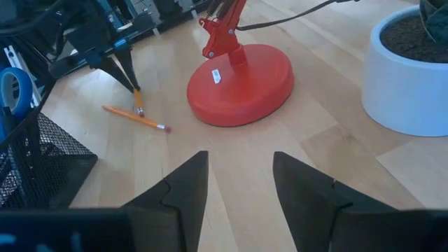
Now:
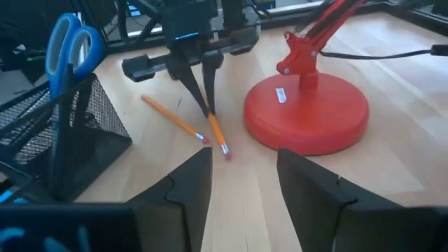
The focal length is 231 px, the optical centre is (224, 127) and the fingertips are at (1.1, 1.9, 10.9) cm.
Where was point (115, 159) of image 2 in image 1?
[86, 177]
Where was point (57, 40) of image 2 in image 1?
out of view
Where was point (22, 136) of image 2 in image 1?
out of view
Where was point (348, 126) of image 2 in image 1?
[275, 87]
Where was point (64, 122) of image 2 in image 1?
[21, 159]
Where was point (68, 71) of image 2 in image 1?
[6, 114]
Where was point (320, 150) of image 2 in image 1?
[257, 116]
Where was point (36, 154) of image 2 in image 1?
[8, 195]
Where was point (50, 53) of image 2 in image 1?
out of view
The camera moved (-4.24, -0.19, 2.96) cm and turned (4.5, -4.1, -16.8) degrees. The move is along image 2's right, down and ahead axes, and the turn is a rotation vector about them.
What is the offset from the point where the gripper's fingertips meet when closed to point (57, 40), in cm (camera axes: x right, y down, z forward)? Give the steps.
Same point in image 1: out of view, so can't triangulate
Depth ≈ 23.9 cm
Right of the camera ≈ -17.6 cm
Down from the camera ≈ -9.2 cm
Offset = (right, down, depth) − fingertips = (-17.6, -9.2, 23.9) − (1.1, 1.9, 10.9) = (-18.7, -11.1, 13.0) cm
Is that point where the fingertips would close? no
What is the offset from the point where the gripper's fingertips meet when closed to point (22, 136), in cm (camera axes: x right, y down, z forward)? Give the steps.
Same point in image 1: out of view, so can't triangulate
Depth ≈ 20.5 cm
Right of the camera ≈ -18.1 cm
Down from the camera ≈ 0.9 cm
Offset = (right, down, depth) − fingertips = (-18.1, 0.9, 20.5) − (1.1, 1.9, 10.9) = (-19.2, -1.0, 9.6) cm
Is that point where the fingertips would close? no
